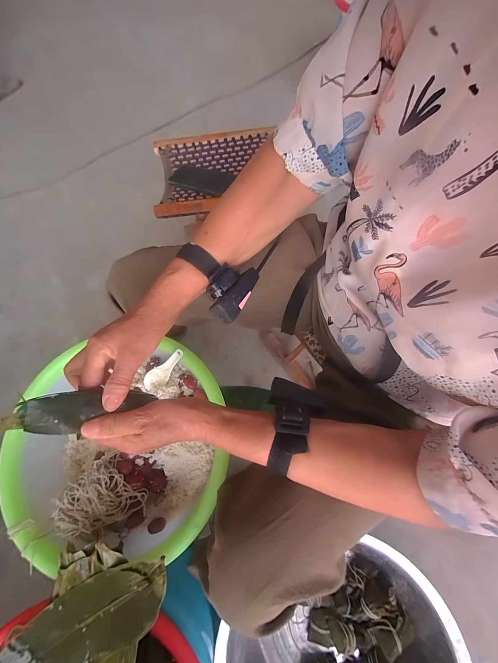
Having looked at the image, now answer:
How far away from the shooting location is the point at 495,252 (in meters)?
0.177

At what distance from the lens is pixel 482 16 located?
0.146 metres

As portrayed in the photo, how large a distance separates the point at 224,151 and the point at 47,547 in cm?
89.5

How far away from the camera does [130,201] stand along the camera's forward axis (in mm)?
1139

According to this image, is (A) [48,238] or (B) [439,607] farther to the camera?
(A) [48,238]

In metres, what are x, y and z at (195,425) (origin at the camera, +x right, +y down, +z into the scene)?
(-0.055, 0.099, 0.267)

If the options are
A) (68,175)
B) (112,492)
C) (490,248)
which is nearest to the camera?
(490,248)

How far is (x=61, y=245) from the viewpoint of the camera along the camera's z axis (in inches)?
42.98

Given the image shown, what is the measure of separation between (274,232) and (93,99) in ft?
6.331

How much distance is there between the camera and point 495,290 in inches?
6.46

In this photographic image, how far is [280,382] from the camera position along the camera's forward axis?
331 mm

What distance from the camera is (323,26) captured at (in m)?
1.518

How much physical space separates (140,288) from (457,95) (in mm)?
351

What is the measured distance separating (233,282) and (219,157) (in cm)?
55.7

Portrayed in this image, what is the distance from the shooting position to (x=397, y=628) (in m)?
0.549

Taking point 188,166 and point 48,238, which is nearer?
point 188,166

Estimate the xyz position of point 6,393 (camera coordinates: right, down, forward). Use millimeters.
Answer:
(-841, 217, 890)

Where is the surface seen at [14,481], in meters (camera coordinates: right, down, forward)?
(-0.382, 0.246, 0.414)

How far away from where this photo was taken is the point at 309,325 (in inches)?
17.74

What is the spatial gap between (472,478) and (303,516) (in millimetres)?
157

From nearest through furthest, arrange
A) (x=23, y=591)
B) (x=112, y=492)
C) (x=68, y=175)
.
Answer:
(x=112, y=492), (x=23, y=591), (x=68, y=175)

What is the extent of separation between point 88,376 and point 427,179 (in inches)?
13.58
